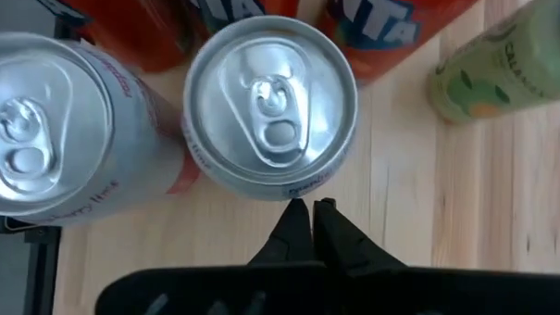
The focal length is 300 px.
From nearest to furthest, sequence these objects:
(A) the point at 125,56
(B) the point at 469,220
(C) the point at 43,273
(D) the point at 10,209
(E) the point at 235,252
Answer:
(D) the point at 10,209 < (A) the point at 125,56 < (E) the point at 235,252 < (C) the point at 43,273 < (B) the point at 469,220

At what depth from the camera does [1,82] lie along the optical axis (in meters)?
0.087

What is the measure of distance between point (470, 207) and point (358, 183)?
12.2 centimetres

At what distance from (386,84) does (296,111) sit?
0.680ft

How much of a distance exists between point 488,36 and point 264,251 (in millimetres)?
229

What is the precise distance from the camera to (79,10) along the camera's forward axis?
133 mm

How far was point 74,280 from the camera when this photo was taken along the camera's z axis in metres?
0.235

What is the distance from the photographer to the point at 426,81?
275 mm

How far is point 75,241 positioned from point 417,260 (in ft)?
0.953

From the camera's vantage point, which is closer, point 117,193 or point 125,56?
point 117,193

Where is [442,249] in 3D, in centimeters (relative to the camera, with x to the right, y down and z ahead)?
(14.8, 8.4, 26.5)

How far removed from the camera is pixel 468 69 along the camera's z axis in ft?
0.715

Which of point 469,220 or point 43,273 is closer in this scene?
point 43,273

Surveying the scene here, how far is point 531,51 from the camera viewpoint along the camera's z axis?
170 mm

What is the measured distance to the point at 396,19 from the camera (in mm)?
134

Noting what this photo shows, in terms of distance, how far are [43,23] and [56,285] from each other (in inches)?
8.61

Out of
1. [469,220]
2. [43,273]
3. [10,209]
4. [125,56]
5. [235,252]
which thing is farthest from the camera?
[469,220]

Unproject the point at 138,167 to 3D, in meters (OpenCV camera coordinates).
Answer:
(-0.051, 0.004, 0.108)

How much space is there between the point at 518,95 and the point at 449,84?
0.055 meters

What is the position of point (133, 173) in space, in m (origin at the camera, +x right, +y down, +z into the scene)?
(-0.053, 0.006, 0.107)

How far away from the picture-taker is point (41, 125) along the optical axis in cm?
8.7

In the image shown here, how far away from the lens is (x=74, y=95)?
90mm
